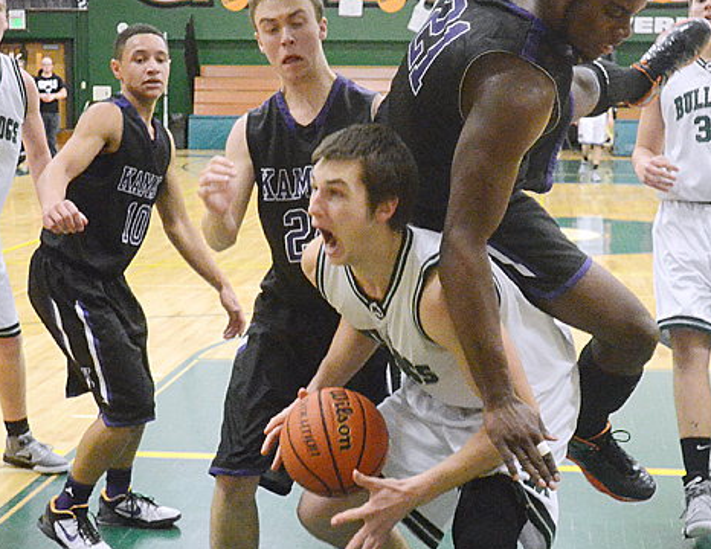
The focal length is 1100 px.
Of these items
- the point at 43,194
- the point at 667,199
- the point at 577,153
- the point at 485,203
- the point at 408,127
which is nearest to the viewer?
the point at 485,203

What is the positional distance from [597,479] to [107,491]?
1.75 meters

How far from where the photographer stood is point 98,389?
3.63m

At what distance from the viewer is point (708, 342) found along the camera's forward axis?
3.89 meters

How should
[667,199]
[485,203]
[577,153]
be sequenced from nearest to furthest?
[485,203] < [667,199] < [577,153]

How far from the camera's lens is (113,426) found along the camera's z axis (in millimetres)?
3592

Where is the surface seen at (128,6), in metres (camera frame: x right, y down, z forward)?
(-5.01, -5.93, 24.31)

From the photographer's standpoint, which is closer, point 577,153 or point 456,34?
point 456,34

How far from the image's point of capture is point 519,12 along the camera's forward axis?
2.36 meters

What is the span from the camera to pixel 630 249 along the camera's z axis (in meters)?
9.85

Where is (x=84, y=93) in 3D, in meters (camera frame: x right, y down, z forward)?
(-6.05, -4.04, 24.63)

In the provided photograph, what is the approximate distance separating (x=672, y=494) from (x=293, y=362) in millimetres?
1892

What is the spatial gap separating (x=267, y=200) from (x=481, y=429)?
1103mm

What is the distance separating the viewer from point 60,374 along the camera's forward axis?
602 cm

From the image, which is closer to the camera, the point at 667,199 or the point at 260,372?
the point at 260,372

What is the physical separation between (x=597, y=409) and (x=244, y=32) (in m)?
21.9

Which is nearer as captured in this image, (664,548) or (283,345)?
(283,345)

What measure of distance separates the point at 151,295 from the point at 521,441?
6.43 meters

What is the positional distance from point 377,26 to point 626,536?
21087 mm

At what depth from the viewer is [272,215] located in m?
3.06

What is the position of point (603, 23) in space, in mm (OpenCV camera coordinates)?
(537, -544, 2345)

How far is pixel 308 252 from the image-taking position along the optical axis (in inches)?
105

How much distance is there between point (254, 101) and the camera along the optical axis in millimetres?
23535
